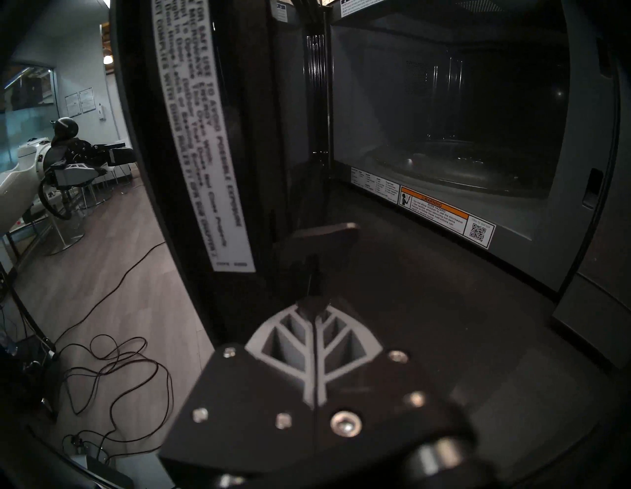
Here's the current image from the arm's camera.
pixel (427, 124) vs pixel (166, 320) closest: Pixel (427, 124).
pixel (330, 355) distance from viewpoint: 3 inches.
distance pixel (386, 11) to pixel (172, 371): 55 inches.
lens-to-pixel (386, 11) distance: 10 inches.
pixel (172, 371) camera range: 40 inches.
measured distance pixel (330, 355) to pixel (371, 132): 18 inches.
pixel (427, 129) depth value: 21 inches.
